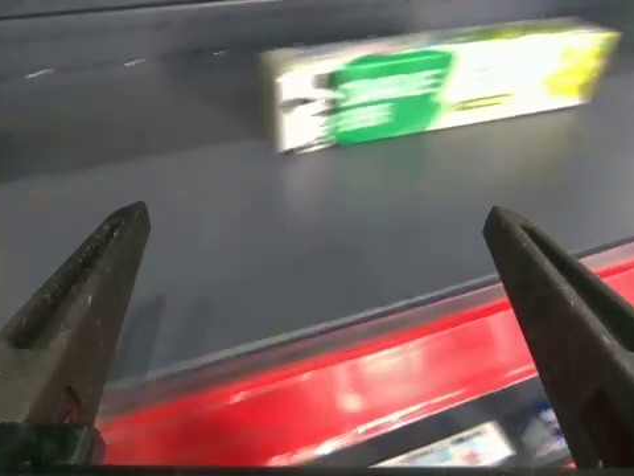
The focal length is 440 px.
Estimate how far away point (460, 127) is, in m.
0.300
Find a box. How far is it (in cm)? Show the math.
Pixel: (359, 91)
Opposite edges: (438, 32), (449, 126)
Size in the image = sqrt((449 - 438)^2 + (126 - 32)^2) = 95 px
True size: about 5.9 cm
Distance from the camera = focal length * true size / size in the image = 440 * 5.9 / 95 = 27.3 cm
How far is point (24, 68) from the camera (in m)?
0.341
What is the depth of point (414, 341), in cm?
18.3
